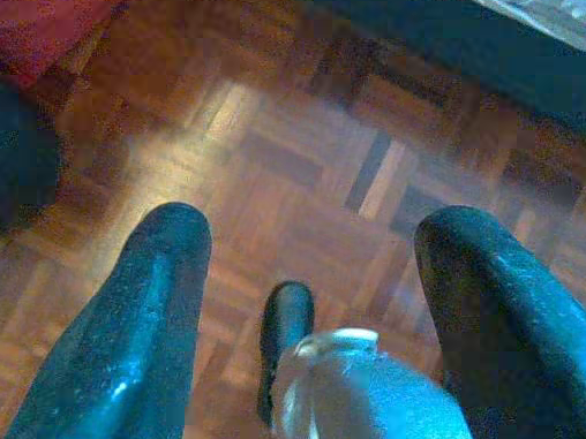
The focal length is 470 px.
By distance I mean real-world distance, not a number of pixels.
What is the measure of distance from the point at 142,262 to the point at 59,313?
0.653 metres

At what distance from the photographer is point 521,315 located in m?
0.067

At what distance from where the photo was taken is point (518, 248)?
8.1 cm

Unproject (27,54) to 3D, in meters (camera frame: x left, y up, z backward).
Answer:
(0.345, 0.214, -0.583)

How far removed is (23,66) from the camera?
59.5 centimetres

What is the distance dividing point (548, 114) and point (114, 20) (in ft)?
2.144

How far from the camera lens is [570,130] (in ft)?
2.373

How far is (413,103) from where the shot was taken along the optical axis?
27.67 inches

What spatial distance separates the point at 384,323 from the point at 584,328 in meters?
0.641

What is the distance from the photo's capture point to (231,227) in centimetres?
66.4

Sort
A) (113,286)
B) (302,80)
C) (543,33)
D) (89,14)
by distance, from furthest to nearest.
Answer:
(302,80), (89,14), (543,33), (113,286)

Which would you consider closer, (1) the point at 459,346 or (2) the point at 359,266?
(1) the point at 459,346

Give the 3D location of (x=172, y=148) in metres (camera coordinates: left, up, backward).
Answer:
(0.173, 0.102, -0.659)

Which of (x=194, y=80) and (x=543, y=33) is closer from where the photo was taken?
(x=543, y=33)

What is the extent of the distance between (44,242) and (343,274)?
16.70 inches

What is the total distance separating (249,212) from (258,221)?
1.9 centimetres

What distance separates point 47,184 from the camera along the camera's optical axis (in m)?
0.612

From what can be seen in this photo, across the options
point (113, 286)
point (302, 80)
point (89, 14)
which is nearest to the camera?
point (113, 286)

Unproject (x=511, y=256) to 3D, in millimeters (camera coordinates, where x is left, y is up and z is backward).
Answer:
(-36, -6, -78)

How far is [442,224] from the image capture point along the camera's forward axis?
0.314ft

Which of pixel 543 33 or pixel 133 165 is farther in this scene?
pixel 133 165

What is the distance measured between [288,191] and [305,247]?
8.3 cm

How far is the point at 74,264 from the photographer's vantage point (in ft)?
2.102
